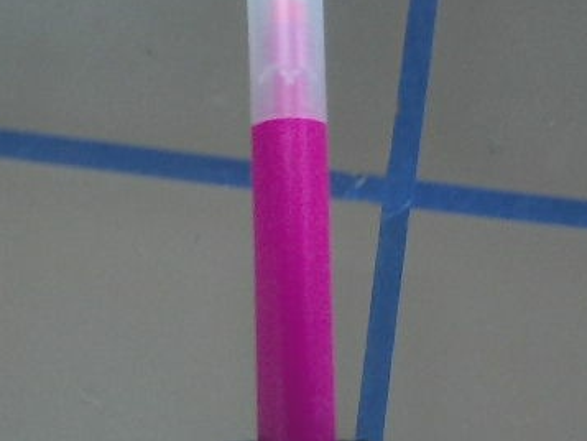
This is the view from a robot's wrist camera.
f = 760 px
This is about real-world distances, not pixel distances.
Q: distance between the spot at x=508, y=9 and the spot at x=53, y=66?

17.6 cm.

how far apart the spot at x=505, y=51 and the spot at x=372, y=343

12.4 cm.

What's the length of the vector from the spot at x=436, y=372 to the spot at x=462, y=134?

9.4 cm.

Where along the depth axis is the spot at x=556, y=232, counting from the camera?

30.6 cm.

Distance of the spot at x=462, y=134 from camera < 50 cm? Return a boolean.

True

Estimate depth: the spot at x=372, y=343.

30.3 cm.

